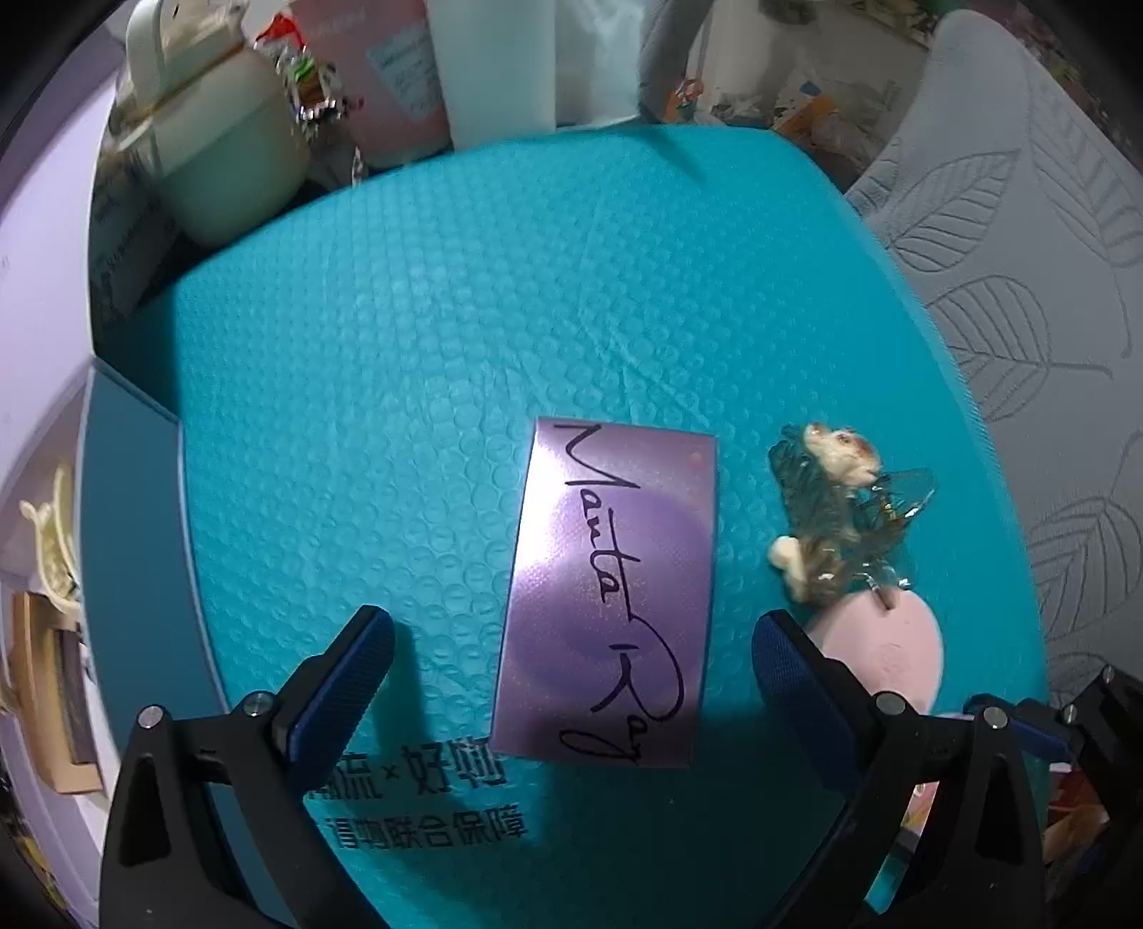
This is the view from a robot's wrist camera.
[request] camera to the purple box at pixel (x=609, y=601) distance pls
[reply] 10.1 cm.
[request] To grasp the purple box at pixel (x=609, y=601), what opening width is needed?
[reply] 4.8 cm.
